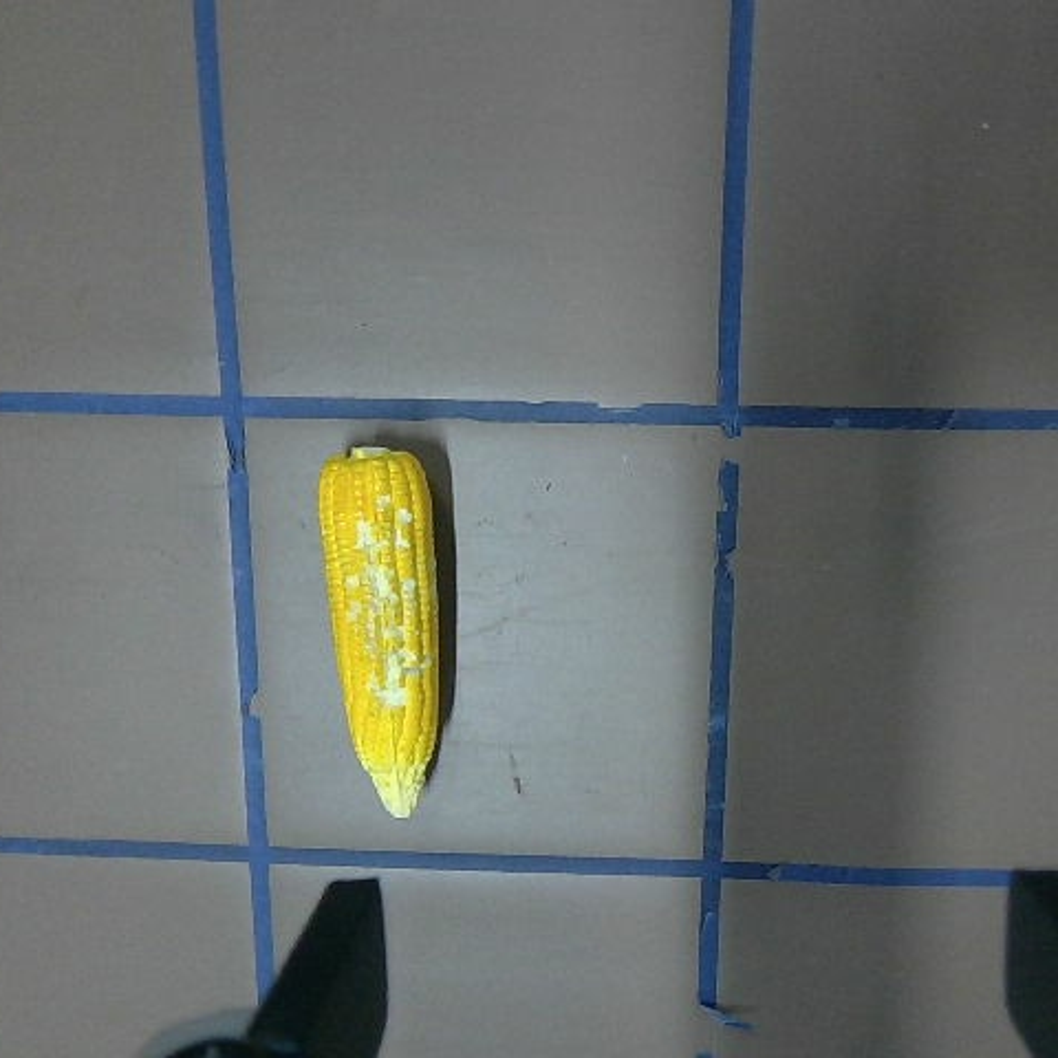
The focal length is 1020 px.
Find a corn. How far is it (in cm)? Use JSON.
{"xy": [373, 494], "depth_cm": 44.9}
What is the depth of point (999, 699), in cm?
50.9
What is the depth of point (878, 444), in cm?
48.3
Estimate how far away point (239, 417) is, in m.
0.490
